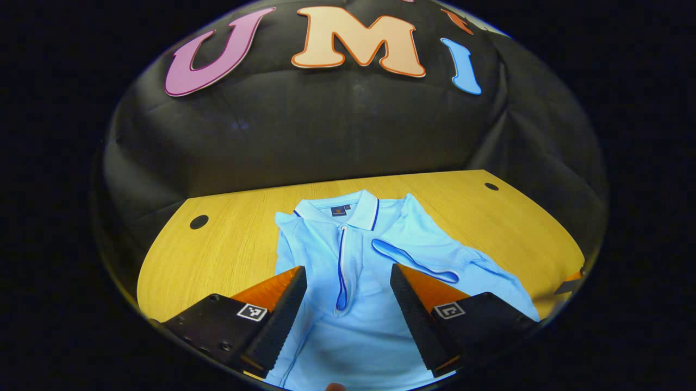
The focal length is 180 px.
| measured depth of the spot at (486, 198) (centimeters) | 36.6 |
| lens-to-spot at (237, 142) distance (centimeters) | 32.4 |
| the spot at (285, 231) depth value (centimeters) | 27.1 |
